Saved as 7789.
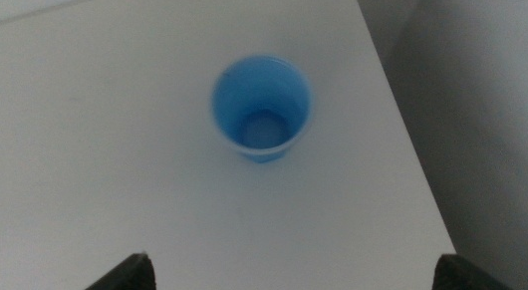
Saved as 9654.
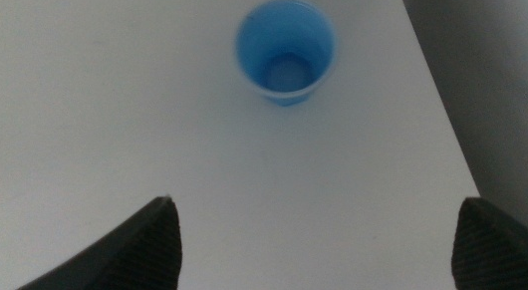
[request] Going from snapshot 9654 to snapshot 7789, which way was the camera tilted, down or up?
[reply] up
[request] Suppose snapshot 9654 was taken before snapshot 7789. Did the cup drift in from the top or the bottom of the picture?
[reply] the top
